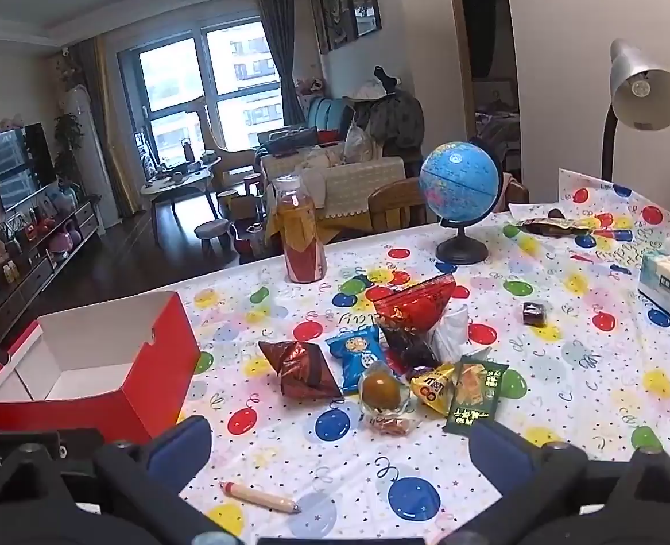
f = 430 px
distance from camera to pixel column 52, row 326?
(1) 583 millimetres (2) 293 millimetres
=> (1)
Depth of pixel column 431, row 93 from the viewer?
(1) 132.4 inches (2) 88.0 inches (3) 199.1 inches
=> (2)
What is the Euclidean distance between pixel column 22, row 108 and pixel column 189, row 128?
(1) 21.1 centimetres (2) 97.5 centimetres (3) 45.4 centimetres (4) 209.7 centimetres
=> (4)
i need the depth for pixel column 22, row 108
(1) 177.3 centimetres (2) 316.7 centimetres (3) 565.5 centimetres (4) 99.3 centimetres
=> (2)
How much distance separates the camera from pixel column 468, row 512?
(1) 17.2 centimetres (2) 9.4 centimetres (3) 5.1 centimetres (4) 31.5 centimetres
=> (4)
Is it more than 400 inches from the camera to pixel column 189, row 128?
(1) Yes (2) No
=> (2)
